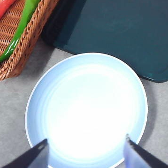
Right now, the blue plate located at (38, 104) is 25.9 centimetres from the gripper tips.
